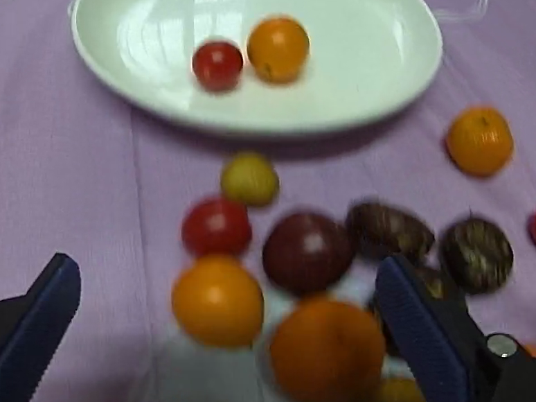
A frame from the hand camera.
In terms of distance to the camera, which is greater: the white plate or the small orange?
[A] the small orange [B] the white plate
A
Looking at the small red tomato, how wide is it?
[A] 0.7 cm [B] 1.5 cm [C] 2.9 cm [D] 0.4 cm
C
